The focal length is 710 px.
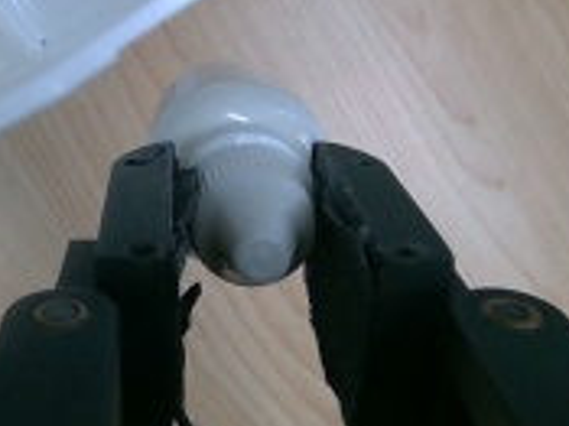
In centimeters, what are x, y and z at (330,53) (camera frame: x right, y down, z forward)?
(1.9, -6.8, 30.1)

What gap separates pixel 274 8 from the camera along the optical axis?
0.29 meters

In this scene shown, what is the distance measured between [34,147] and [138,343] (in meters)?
0.23

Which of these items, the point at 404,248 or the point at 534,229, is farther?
the point at 534,229

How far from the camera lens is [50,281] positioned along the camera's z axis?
30.5cm

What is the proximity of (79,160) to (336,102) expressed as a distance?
4.45 inches

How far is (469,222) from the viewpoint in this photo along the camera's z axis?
332 millimetres

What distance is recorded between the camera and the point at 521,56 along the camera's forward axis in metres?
0.32

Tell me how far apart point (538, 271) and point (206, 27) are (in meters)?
0.19

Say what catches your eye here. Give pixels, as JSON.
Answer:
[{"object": "bottle", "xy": [238, 157]}]

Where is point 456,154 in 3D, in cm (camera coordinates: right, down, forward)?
(7.4, -2.6, 32.2)

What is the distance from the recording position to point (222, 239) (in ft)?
0.33

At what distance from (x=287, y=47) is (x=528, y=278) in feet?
0.51

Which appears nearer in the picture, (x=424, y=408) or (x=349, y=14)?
(x=424, y=408)

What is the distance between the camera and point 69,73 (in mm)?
158

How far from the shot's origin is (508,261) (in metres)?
0.34

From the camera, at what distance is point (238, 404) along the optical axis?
1.100ft
